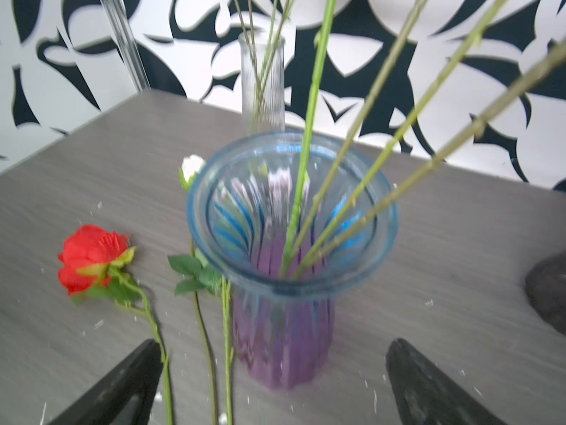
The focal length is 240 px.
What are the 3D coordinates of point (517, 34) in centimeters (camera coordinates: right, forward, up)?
(36.2, 38.3, 25.9)

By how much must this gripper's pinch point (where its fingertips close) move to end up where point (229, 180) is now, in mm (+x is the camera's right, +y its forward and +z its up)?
(-27, 41, 68)

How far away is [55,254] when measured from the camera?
344mm

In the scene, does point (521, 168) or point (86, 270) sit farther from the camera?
point (521, 168)

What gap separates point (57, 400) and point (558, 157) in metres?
0.82

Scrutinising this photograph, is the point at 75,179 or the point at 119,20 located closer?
the point at 75,179

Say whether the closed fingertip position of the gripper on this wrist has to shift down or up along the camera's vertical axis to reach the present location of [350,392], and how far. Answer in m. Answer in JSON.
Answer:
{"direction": "down", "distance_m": 0.126}

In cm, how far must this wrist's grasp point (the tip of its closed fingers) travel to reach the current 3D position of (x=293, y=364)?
14.1

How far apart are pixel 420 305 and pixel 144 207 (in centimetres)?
44.6

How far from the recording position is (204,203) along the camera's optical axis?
0.12 metres

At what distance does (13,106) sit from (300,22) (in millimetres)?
625

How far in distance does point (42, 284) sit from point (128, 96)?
59.8 cm

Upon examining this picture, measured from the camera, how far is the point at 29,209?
0.40 metres

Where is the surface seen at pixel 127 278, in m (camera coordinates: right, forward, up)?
(-0.210, 0.313, -0.084)

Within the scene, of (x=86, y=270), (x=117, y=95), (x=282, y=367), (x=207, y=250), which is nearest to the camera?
(x=207, y=250)

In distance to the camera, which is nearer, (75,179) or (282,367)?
(282,367)

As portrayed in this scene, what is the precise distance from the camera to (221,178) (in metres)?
0.13

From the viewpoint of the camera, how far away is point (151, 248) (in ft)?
1.16

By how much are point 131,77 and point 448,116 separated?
2.748 ft

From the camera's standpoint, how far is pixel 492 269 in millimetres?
348

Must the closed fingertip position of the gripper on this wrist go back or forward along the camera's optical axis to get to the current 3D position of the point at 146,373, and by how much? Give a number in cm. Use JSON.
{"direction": "back", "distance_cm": 2.1}

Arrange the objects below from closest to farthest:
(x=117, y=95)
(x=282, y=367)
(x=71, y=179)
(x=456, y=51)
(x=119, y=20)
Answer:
(x=282, y=367)
(x=456, y=51)
(x=71, y=179)
(x=119, y=20)
(x=117, y=95)

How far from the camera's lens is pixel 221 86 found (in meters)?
0.64

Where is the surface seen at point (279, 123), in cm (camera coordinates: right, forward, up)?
(-0.7, 41.6, 14.6)

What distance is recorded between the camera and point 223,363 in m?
0.26

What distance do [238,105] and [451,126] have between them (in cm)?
50.5

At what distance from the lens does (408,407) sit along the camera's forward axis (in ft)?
0.27
